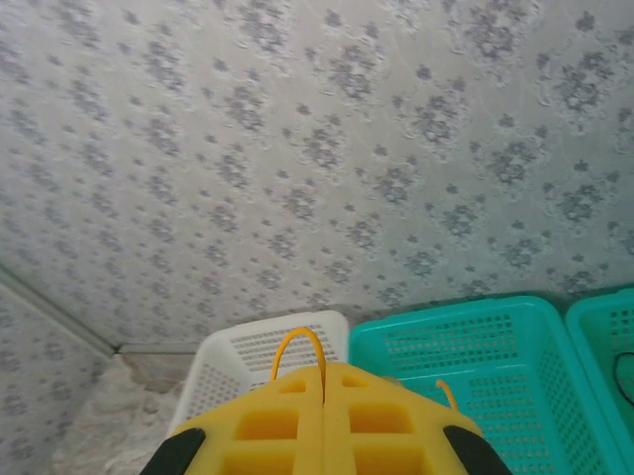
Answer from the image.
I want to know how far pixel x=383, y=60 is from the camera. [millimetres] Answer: About 326 millimetres
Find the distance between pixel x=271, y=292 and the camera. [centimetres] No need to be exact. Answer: About 62 centimetres
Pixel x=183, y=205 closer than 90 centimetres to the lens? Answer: Yes
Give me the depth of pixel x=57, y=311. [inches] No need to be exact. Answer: About 33 inches
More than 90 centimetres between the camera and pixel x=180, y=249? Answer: No
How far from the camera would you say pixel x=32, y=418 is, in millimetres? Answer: About 768 millimetres
